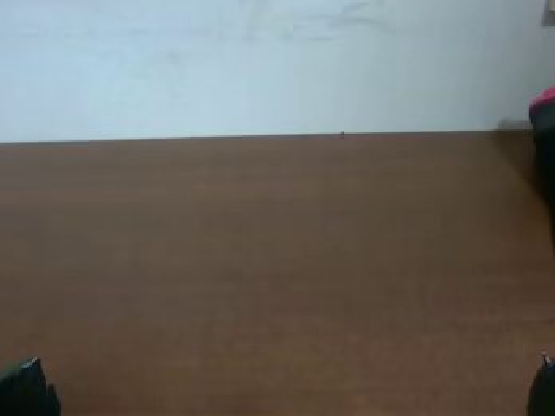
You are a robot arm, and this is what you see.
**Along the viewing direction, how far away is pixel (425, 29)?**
Approx. 56.5 cm.

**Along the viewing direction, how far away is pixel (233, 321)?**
Approx. 35.2 cm.

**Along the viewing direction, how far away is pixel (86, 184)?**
Approx. 52.6 cm.

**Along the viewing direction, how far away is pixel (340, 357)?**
Approx. 32.2 cm.

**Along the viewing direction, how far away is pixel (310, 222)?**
Approx. 45.6 cm.

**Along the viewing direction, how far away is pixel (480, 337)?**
Approx. 33.4 cm.

